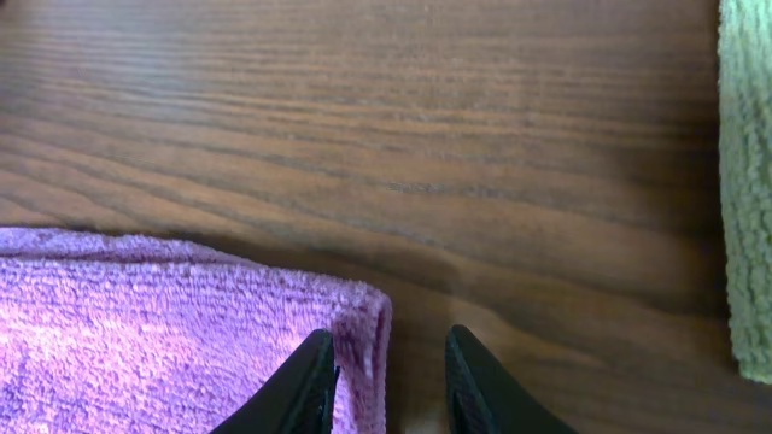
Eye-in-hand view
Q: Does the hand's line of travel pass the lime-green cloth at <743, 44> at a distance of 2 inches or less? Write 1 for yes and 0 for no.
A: 0
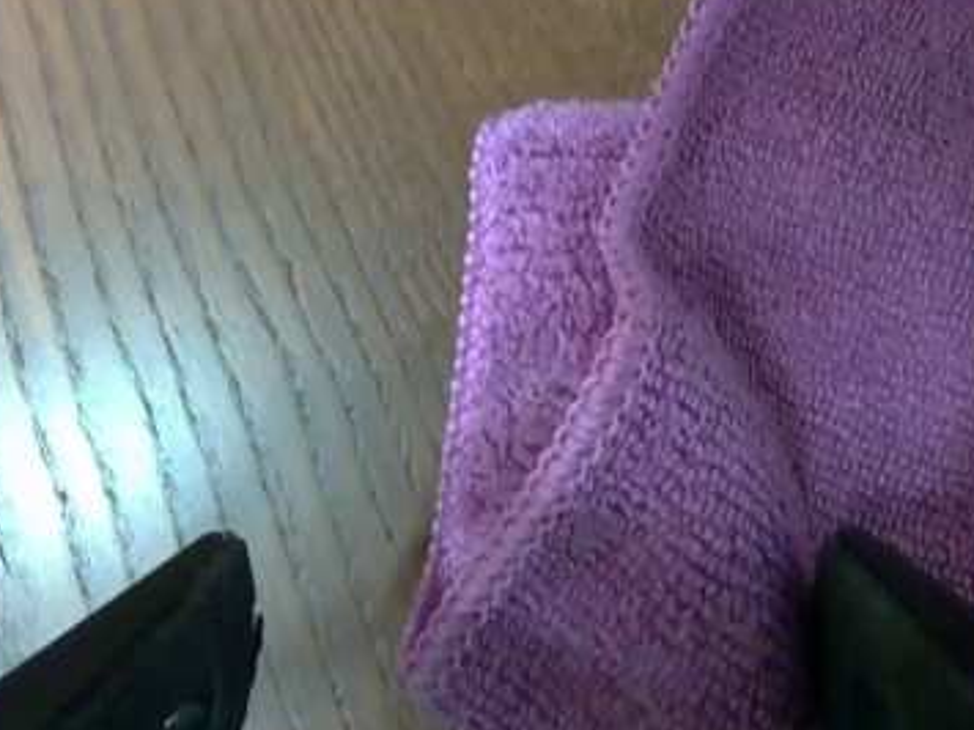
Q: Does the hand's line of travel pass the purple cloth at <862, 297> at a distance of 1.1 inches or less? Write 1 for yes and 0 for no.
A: 0
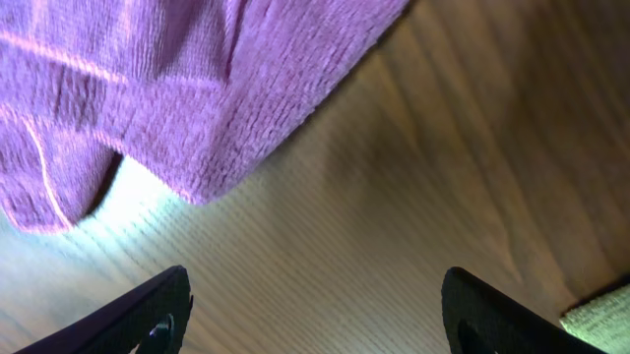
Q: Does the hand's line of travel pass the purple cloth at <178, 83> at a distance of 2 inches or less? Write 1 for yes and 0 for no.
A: 0
